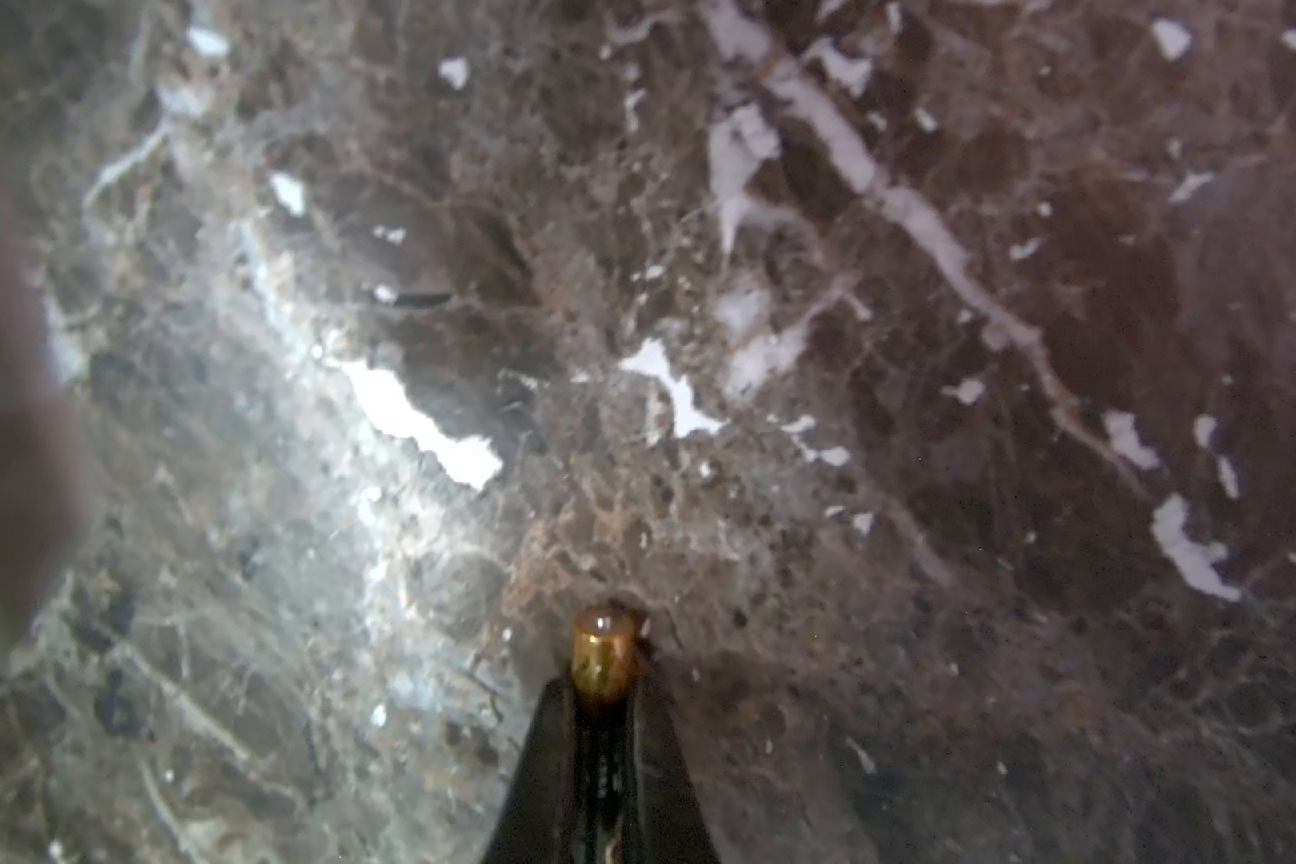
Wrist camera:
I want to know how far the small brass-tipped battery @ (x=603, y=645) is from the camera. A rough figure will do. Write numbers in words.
Nine centimetres.
